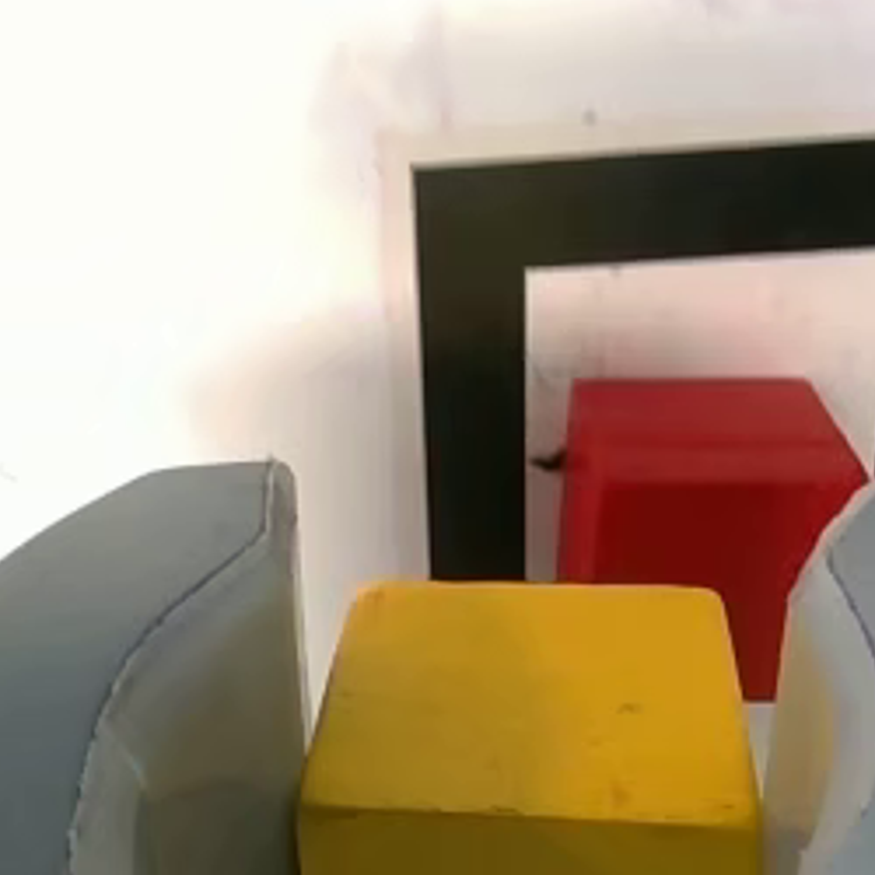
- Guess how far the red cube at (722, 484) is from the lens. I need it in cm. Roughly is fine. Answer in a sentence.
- I'd estimate 20cm.
